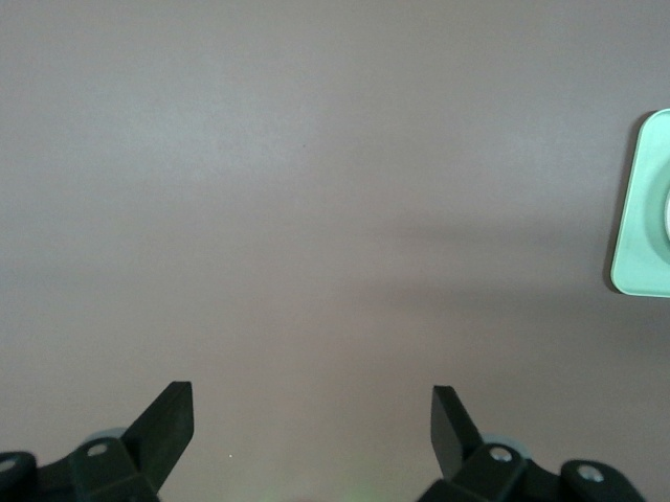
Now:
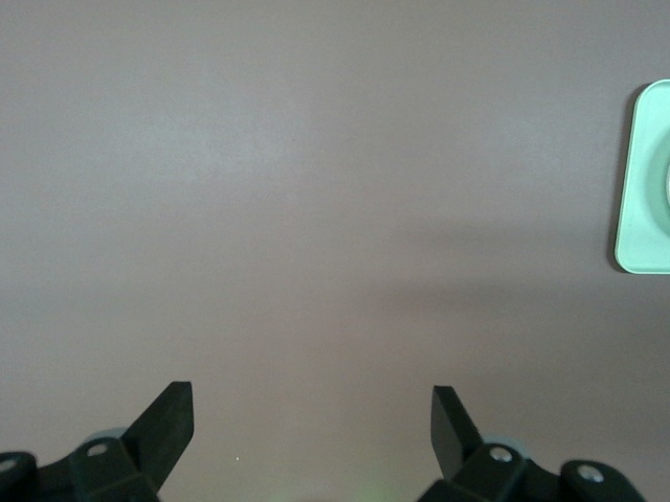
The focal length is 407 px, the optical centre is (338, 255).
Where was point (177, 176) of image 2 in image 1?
[185, 175]
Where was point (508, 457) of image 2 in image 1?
on the gripper
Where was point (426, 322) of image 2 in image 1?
[424, 332]
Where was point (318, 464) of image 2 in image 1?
[310, 465]
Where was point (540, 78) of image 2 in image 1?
[550, 100]
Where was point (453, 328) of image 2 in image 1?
[450, 339]
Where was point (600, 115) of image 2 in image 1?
[605, 139]
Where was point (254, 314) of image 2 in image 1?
[255, 315]
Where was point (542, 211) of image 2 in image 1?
[544, 229]
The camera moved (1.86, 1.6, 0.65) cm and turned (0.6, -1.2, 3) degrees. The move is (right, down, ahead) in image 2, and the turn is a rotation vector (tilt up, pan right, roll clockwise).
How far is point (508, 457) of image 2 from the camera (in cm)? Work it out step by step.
Match in image 1: it moves with the camera, so can't triangulate
Depth by eye ≈ 10.4 cm
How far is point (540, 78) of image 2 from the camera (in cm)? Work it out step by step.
Match in image 1: (550, 100)
Lens distortion: small
Corrected for the turn = (550, 100) rotated by (-0.6, 1.2, -3) degrees = (552, 92)
Shift in y = 92 − 78 = 14 px
Pixels from centre = 92 − 255 = -163 px
Depth = (focal length × move down − pixels from centre × move ahead) ÷ shift = (407 × 1.6 − (-163) × 0.65) ÷ 14 = (651.2 − (-105.95)) ÷ 14 = 757.15 ÷ 14 = 54.1 cm
